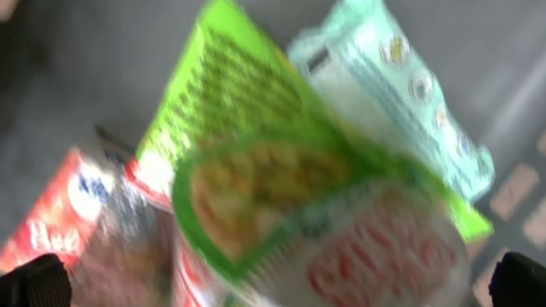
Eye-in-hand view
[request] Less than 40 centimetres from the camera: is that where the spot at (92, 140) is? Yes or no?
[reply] Yes
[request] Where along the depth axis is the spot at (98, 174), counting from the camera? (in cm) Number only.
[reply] 19.2
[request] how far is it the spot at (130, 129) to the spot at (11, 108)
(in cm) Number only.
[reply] 5.3
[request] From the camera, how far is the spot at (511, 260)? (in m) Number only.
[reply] 0.089
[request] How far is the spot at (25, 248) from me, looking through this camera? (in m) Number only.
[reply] 0.206
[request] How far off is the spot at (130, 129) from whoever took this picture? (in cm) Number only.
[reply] 20.4
